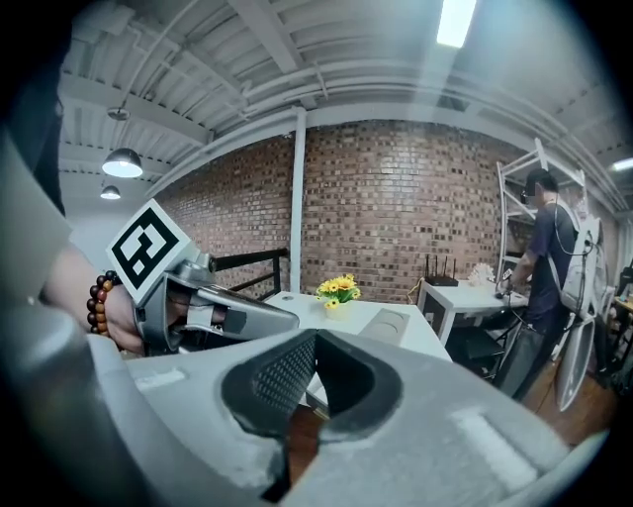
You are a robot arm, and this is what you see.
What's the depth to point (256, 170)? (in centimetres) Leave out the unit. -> 162.2
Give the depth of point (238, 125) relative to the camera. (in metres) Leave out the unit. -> 1.780
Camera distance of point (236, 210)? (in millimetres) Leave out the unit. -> 1762
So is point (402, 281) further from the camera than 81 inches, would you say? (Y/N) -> N
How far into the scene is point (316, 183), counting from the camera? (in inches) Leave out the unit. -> 56.3
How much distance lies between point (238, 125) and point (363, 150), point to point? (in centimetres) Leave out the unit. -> 206.1
